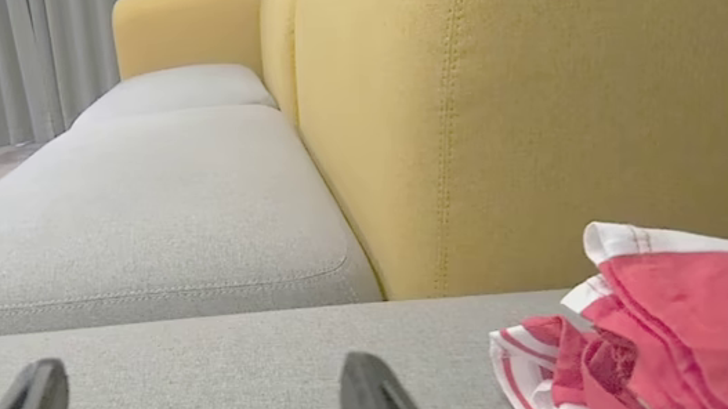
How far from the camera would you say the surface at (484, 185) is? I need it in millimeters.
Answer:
594 mm
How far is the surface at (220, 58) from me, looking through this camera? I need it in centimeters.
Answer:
286.7 cm
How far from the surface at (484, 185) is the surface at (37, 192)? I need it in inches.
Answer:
23.3 in
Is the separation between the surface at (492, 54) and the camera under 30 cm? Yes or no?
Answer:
No
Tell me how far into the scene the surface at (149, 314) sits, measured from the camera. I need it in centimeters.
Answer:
61.6 cm
